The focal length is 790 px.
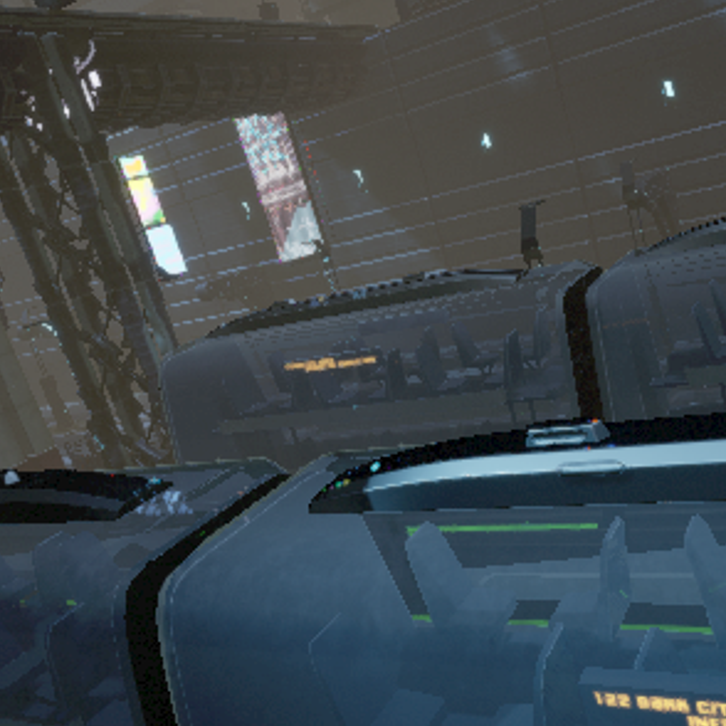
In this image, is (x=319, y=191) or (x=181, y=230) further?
(x=181, y=230)

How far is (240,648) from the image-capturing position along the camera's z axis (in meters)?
5.76

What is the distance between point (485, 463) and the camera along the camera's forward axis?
4515 millimetres

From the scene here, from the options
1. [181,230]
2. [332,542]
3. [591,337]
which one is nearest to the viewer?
[332,542]

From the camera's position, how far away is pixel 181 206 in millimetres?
37328

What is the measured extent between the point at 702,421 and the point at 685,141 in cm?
2317

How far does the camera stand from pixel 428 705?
508cm

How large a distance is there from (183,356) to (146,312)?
21.2 ft

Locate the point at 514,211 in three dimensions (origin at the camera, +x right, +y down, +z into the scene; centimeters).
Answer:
(565, -551, 2825)

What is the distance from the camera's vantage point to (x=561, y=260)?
91.4ft

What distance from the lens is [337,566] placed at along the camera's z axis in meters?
6.67

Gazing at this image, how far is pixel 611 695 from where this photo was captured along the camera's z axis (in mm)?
3402

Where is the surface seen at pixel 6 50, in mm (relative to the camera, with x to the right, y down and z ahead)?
(-7381, -6638, 18382)

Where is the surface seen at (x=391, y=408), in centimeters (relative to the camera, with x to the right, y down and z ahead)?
(51, 71, 1223)

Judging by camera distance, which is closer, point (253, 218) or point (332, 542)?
point (332, 542)

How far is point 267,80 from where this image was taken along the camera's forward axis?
25.0 meters

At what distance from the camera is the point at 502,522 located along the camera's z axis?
37.6ft

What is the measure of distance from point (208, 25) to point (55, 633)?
20.0 m

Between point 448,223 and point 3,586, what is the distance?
22.8m

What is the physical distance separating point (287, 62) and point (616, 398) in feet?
63.5

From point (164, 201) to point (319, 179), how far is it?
8.52m

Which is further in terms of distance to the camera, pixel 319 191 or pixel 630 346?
pixel 319 191

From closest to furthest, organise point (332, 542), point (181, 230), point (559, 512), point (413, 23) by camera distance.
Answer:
point (332, 542), point (559, 512), point (413, 23), point (181, 230)
